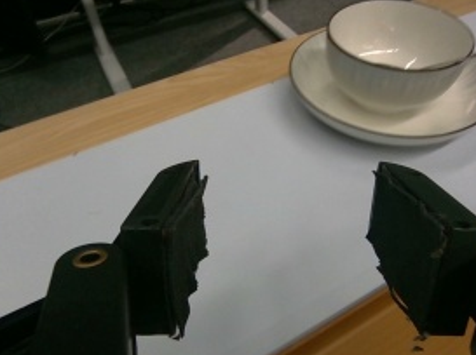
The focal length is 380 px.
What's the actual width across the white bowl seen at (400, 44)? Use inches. 4 inches
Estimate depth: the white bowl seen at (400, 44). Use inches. 14 inches
